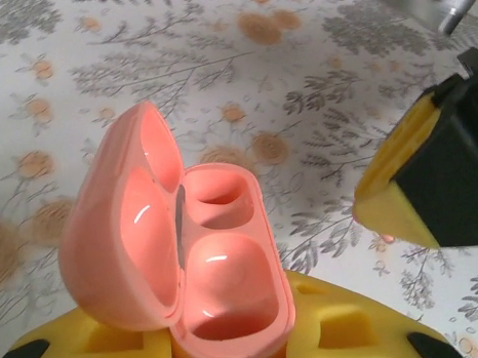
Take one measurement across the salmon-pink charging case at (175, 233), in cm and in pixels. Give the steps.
True size ≈ 4.0 cm
Edge pixels: (80, 193), (288, 281)
Apparent size = √((288 - 80)² + (281 - 193)²) = 226 px
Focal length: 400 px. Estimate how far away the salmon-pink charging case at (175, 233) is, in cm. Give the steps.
Depth = focal length · true size / apparent size = 400 · 4.0 / 226 = 7.1 cm
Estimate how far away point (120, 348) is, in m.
0.069
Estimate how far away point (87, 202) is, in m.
0.060
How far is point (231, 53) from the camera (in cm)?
34.2
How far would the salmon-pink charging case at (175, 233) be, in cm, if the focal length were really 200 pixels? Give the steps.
Depth = focal length · true size / apparent size = 200 · 4.0 / 226 = 3.5 cm
